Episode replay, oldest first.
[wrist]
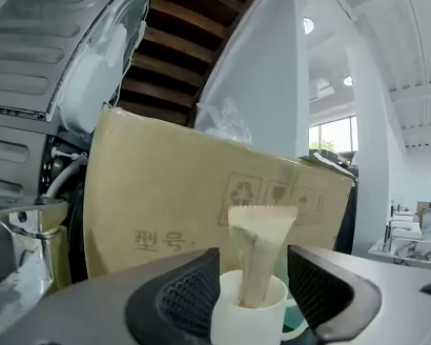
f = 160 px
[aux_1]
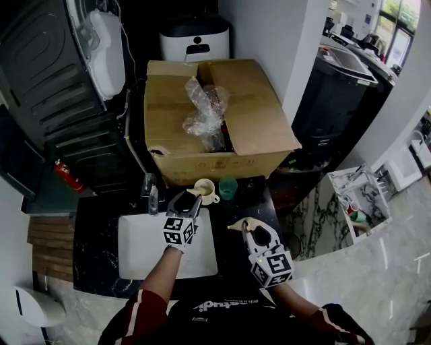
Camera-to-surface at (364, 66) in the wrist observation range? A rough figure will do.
90 cm from the camera.
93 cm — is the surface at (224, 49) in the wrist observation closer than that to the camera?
no
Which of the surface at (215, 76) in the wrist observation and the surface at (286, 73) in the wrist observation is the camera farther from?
The surface at (215, 76) in the wrist observation, by depth.
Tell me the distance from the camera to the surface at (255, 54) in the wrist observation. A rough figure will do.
I'd say 103 cm.
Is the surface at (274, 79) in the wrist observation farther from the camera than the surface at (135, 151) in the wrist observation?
yes
